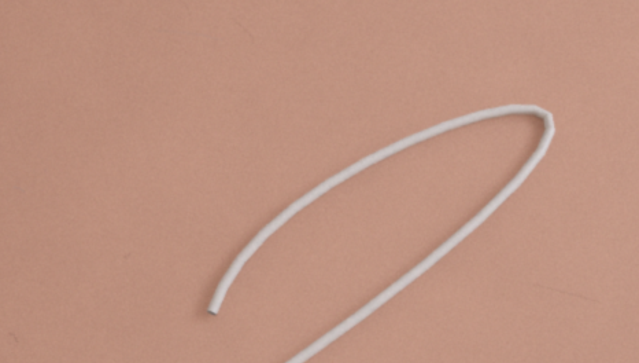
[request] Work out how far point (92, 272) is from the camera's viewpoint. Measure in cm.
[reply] That's 31.7 centimeters.
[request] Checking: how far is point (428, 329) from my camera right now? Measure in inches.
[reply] Roughly 12.5 inches.
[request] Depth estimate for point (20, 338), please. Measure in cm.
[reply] That's 30.7 centimeters.
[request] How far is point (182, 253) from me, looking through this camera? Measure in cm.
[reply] 32.2 centimeters or so.
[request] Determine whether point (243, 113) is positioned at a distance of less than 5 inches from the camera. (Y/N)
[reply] N
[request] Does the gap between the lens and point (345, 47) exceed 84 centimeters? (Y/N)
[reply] N
